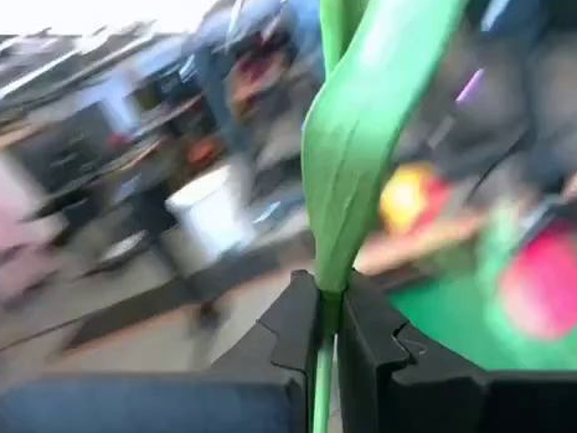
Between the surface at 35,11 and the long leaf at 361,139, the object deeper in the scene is the surface at 35,11.
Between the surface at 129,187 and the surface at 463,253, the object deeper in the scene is the surface at 129,187.
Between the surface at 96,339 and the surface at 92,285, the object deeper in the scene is the surface at 92,285.
